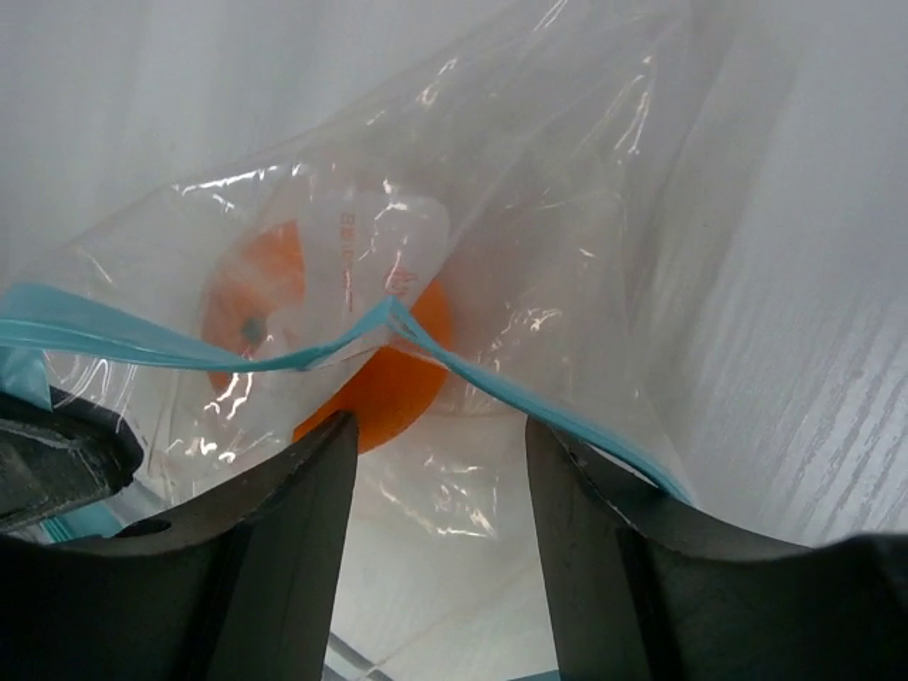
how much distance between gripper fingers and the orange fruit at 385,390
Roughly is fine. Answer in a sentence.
The orange fruit at 385,390 sits 2 centimeters from the gripper's fingertips.

